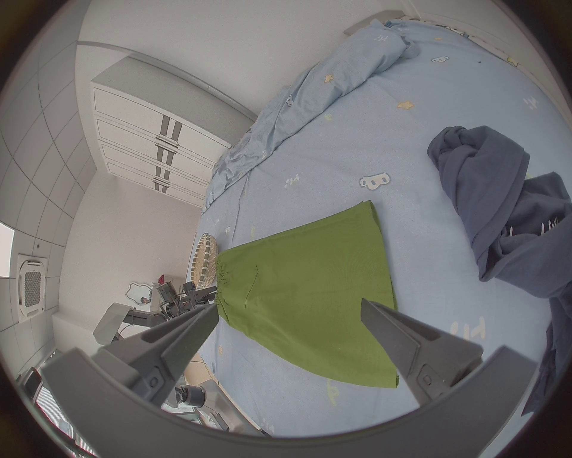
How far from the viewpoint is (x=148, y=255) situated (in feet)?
8.121

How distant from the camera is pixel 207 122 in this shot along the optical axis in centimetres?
106.1

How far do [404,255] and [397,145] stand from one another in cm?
19.1

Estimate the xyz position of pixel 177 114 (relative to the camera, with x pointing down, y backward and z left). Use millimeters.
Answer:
(-898, -879, 846)

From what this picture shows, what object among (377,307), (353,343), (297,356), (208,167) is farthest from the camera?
(208,167)

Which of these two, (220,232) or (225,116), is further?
(225,116)

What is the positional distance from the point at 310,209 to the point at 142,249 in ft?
11.894

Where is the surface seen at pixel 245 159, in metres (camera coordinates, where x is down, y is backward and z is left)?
(-0.335, -0.689, 0.190)

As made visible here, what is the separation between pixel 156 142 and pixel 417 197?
73.71 inches

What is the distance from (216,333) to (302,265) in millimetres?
470

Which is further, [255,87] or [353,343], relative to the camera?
[255,87]

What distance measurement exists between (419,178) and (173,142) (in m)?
1.724

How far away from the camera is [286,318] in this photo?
0.824 ft

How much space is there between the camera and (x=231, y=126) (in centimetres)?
122.2

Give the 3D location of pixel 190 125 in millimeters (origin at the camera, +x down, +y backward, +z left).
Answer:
(-835, -988, 767)

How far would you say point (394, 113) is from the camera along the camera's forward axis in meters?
0.228

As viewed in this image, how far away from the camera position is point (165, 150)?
1206mm

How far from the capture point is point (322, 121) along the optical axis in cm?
39.9

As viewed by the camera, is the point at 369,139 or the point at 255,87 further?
the point at 255,87

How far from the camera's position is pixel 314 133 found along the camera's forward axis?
409 millimetres

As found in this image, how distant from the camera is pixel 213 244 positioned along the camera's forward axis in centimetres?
61.0

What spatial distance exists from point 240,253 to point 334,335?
34.4cm

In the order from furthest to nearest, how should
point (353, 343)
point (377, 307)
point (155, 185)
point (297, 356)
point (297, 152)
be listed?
point (155, 185), point (297, 152), point (297, 356), point (353, 343), point (377, 307)
